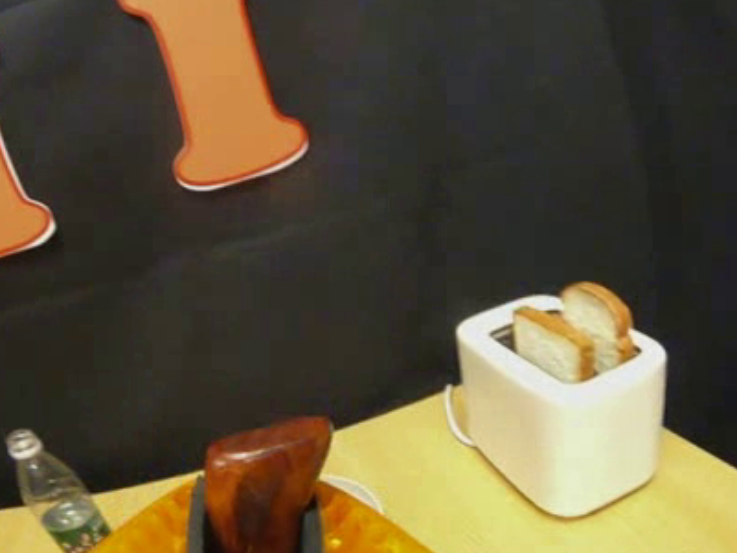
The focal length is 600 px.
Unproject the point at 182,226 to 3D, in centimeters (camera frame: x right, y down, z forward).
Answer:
(-21.2, -6.3, 65.0)

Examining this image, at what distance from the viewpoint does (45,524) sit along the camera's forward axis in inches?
17.25

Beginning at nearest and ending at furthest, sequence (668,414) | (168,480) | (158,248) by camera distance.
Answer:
(158,248)
(168,480)
(668,414)

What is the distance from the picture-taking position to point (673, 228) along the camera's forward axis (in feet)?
2.511

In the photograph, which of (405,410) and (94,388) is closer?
(94,388)

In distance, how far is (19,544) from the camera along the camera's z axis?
1.858ft

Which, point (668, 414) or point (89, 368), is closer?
point (89, 368)

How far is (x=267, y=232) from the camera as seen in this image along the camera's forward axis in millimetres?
682

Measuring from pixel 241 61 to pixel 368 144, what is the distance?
0.611 feet

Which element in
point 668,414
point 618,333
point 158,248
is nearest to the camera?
point 618,333

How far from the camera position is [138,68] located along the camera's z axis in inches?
23.01

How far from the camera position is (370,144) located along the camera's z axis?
68.9 centimetres

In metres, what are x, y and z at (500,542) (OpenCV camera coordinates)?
(0.128, 0.266, 0.468)

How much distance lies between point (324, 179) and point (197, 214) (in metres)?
0.156

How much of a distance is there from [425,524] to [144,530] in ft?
1.568

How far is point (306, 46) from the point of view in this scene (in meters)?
0.635

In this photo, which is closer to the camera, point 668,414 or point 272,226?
point 272,226

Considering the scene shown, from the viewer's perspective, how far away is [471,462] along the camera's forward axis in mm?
600

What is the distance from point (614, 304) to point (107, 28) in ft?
1.973

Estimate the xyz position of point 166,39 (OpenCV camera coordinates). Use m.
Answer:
(-0.219, -0.302, 0.584)

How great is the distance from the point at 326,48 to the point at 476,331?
0.398m

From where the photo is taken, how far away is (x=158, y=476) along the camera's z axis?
28.73 inches

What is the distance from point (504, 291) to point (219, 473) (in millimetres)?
721
